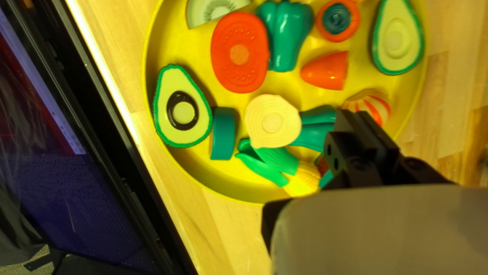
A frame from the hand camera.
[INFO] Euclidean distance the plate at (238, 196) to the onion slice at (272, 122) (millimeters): 87
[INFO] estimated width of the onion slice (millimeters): 48
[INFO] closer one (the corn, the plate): corn
